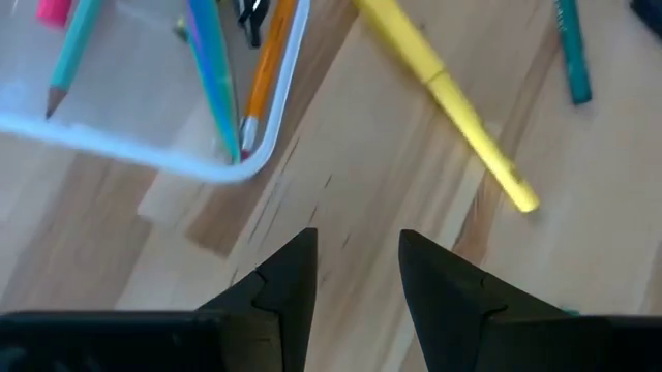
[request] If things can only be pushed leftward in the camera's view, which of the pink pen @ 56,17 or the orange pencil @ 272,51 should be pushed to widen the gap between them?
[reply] the pink pen
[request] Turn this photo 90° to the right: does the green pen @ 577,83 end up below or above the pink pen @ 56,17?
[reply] below
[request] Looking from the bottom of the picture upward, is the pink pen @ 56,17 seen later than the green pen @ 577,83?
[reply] yes
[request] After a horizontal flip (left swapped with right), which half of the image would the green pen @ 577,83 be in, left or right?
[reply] left
